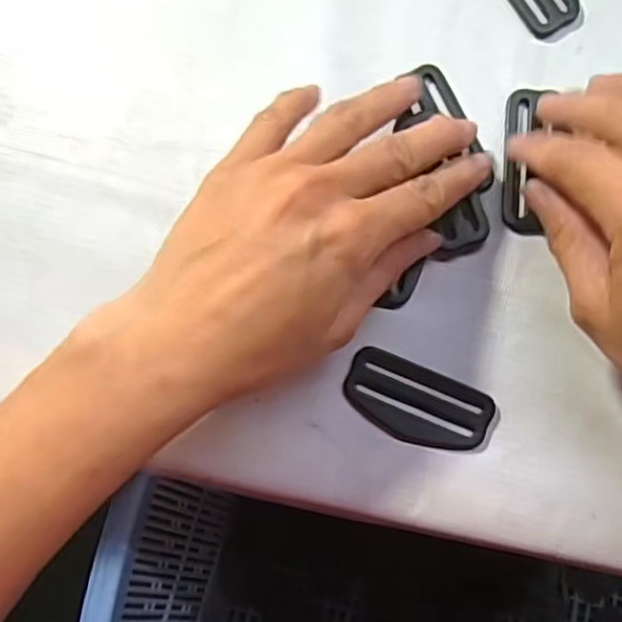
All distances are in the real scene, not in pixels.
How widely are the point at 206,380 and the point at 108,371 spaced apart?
0.03 meters

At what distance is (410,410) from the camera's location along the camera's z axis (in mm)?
269

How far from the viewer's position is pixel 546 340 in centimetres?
26.9

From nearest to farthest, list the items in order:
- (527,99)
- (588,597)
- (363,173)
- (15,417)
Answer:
(15,417)
(363,173)
(527,99)
(588,597)

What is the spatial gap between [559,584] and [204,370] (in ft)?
1.05

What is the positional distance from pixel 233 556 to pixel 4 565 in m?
0.24

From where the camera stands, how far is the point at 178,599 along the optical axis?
15.83 inches

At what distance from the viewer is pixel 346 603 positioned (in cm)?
42.7

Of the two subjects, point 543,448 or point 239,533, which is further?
point 239,533

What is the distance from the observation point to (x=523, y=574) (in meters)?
0.42

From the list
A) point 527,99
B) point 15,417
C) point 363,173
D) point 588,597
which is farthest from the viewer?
point 588,597

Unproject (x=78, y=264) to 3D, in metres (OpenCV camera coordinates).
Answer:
(-0.098, -0.018, 0.297)

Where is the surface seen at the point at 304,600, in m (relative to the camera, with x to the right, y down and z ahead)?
(-0.003, 0.189, 0.427)

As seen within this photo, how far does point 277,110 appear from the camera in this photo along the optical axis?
0.26 meters

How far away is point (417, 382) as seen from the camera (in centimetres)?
27.1

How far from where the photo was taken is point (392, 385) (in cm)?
27.1

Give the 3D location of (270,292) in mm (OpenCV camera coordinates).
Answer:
(-13, -5, 220)

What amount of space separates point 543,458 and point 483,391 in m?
0.04

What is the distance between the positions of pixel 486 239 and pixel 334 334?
0.08 m

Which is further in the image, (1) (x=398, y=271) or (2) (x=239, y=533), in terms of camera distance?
(2) (x=239, y=533)

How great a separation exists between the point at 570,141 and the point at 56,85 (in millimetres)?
218

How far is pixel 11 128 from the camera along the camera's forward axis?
0.31 meters
